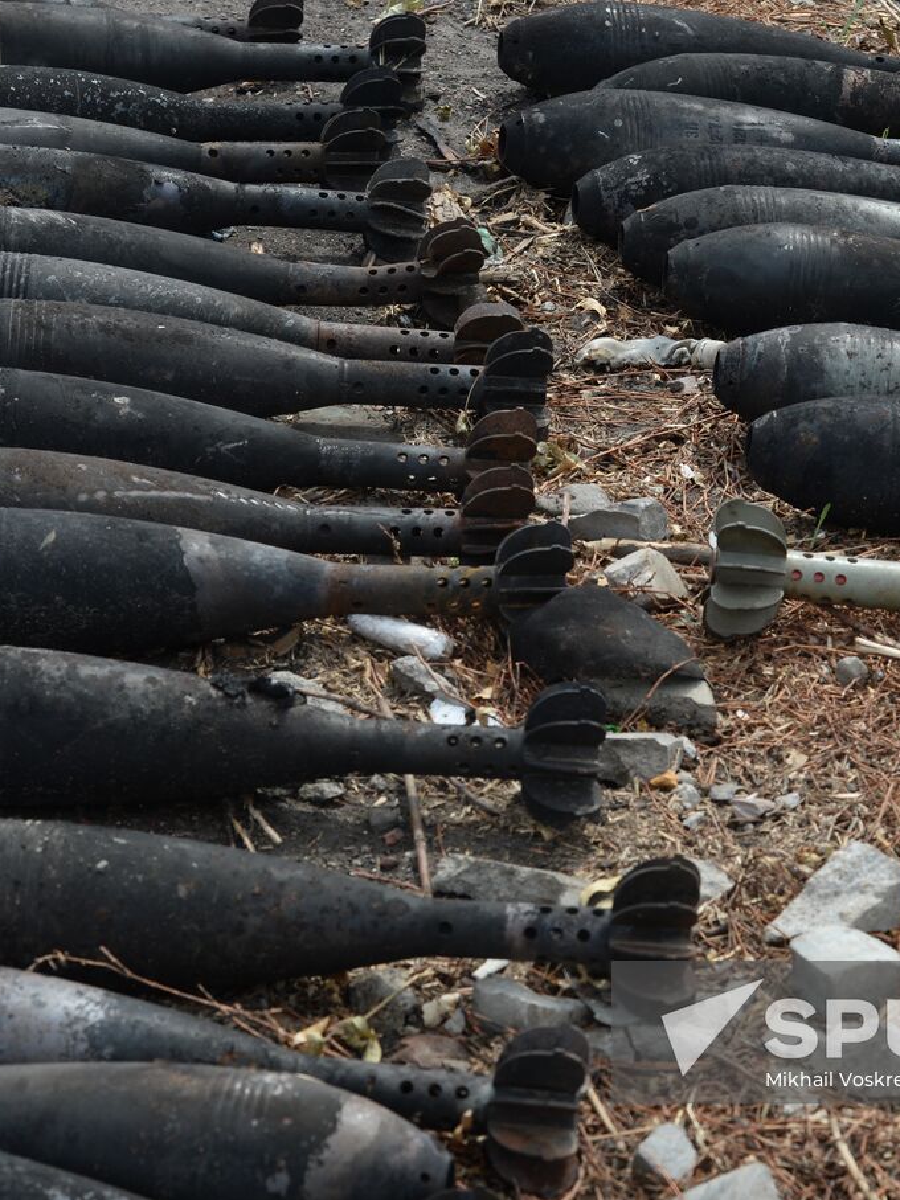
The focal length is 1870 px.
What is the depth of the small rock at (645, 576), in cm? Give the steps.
Edge pixels: (603, 580), (683, 581)
True size ≈ 17.3 cm
Size in the image = √((683 - 603)² + (581 - 580)²) = 80 px
Distance = focal length × true size / size in the image = 1870 × 17.3 / 80 = 404.4 cm
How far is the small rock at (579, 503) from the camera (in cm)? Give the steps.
Edge pixels: (539, 510), (606, 492)
True size ≈ 16.1 cm
Size in the image = √((606 - 539)² + (510 - 492)²) = 69 px
Distance = focal length × true size / size in the image = 1870 × 16.1 / 69 = 436.3 cm
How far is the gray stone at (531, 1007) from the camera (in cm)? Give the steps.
Edge pixels: (473, 986), (588, 1023)
True size ≈ 19.6 cm
Size in the image = √((588 - 473)² + (1023 - 986)²) = 121 px
Distance = focal length × true size / size in the image = 1870 × 19.6 / 121 = 302.9 cm
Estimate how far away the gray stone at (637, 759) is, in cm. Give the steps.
Edge pixels: (600, 756), (687, 756)
True size ≈ 16.9 cm
Size in the image = 687 - 600 = 87 px
Distance = focal length × true size / size in the image = 1870 × 16.9 / 87 = 363.3 cm
